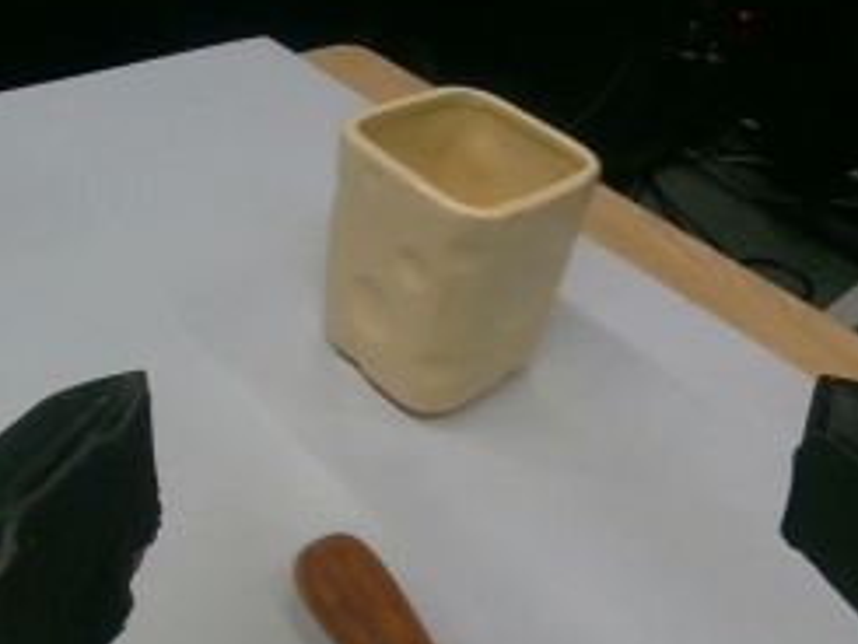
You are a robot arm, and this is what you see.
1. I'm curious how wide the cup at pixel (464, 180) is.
The width of the cup at pixel (464, 180) is 9.7 centimetres.
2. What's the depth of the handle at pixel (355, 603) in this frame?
The distance between the lens and the handle at pixel (355, 603) is 25.2 centimetres.
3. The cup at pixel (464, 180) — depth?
The cup at pixel (464, 180) lies at roughly 34.2 centimetres from the camera.
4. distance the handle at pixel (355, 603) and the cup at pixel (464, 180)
The handle at pixel (355, 603) and the cup at pixel (464, 180) sit about 19.1 centimetres from each other.
